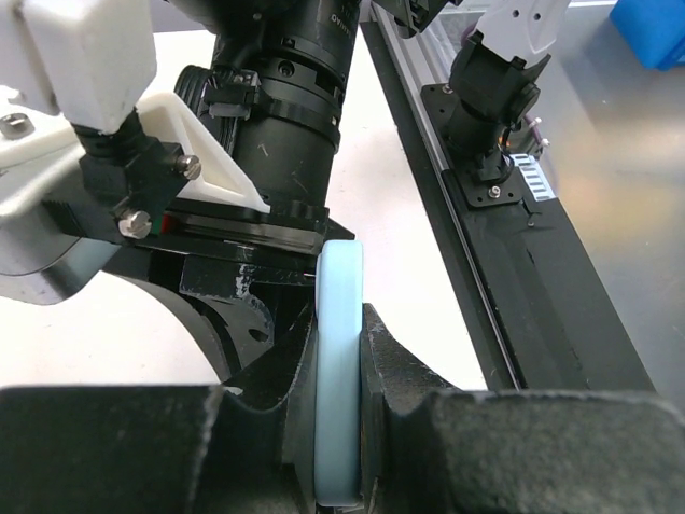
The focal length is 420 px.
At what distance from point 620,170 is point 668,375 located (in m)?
0.267

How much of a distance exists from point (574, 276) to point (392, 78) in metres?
0.350

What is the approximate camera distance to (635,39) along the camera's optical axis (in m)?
0.657

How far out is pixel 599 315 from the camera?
1.453 ft

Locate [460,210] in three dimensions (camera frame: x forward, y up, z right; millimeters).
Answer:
(486, 53, 136)

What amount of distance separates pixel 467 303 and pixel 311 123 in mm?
332

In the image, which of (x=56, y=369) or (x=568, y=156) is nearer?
(x=56, y=369)

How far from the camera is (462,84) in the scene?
43.9 cm

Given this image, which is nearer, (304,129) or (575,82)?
(304,129)

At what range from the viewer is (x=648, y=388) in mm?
411

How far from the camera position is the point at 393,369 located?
0.087m

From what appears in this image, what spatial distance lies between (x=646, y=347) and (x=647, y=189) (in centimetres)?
22.2

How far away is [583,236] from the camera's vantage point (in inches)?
19.39

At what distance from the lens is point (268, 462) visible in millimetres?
54

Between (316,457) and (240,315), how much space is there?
73 mm

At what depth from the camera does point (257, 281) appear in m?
0.135

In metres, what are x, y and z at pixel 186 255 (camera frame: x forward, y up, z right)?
(0.135, 0.000, -0.050)

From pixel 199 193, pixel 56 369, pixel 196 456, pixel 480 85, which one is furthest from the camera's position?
pixel 480 85

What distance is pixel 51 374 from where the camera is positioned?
368mm

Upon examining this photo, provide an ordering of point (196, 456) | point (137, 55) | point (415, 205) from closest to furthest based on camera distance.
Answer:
point (196, 456), point (137, 55), point (415, 205)

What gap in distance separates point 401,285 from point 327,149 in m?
0.291

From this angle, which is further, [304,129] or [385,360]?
[304,129]

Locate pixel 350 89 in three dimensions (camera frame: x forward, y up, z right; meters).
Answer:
(0.564, 0.222, 0.011)
